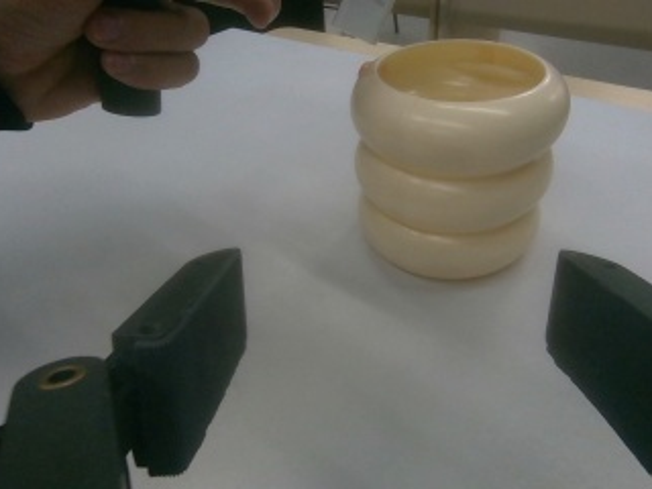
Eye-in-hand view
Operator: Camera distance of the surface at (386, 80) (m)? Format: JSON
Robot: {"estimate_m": 0.224}
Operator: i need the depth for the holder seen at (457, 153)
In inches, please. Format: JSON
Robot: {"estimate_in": 7.2}
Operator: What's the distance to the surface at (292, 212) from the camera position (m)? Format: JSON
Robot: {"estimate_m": 0.300}
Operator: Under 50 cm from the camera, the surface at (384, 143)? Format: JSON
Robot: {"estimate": true}
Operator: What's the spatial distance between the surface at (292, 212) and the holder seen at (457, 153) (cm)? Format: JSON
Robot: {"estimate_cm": 14.2}
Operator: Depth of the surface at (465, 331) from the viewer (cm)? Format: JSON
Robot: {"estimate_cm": 21.5}
